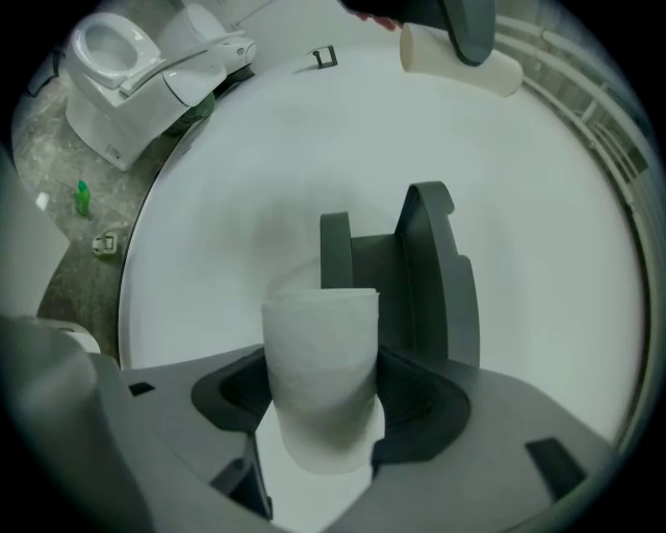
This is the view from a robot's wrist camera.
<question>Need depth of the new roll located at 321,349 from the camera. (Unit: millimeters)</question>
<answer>Approximately 64 millimeters.</answer>
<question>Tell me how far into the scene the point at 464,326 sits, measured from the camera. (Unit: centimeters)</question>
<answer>About 6.9 centimeters.</answer>
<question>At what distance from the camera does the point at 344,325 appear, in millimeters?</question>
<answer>The camera is 66 millimeters from the point at 344,325.</answer>
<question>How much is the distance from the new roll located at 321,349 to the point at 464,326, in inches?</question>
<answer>Estimated: 3.1 inches.</answer>
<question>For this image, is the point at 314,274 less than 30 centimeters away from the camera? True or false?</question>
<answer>true</answer>
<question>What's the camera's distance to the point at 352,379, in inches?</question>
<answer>Somewhere near 2.7 inches.</answer>
